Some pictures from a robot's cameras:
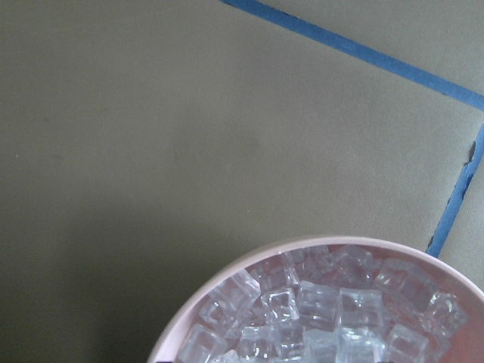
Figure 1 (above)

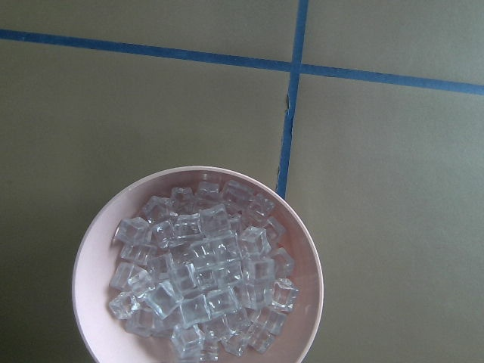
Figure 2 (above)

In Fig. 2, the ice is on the left.
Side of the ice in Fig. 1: right.
